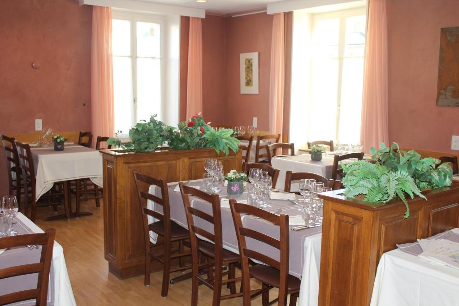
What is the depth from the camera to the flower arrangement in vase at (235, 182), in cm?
351.2
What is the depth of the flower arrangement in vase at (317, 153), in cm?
551.6
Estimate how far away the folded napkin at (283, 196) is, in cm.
345.5
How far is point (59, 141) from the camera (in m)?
5.836
